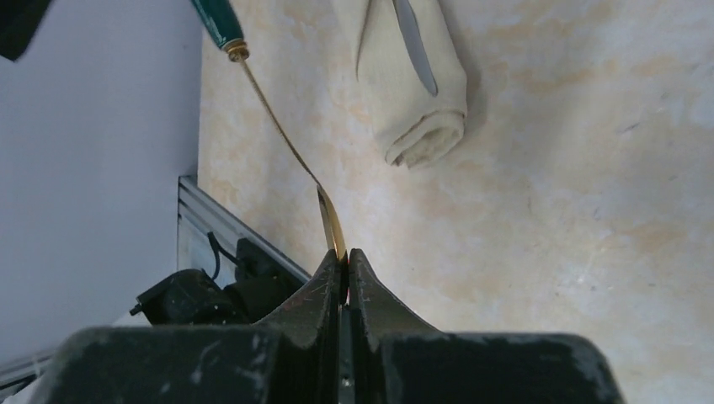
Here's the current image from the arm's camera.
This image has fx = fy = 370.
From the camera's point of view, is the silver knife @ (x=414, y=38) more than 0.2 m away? Yes.
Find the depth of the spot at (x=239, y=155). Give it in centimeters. Approximately 48.4 cm.
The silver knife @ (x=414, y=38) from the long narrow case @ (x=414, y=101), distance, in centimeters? Approximately 4.5 cm.
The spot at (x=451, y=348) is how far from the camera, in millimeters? Approximately 33 mm.
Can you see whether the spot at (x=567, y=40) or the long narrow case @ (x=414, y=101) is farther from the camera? The long narrow case @ (x=414, y=101).
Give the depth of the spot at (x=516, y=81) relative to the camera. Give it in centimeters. Approximately 23.8 cm.
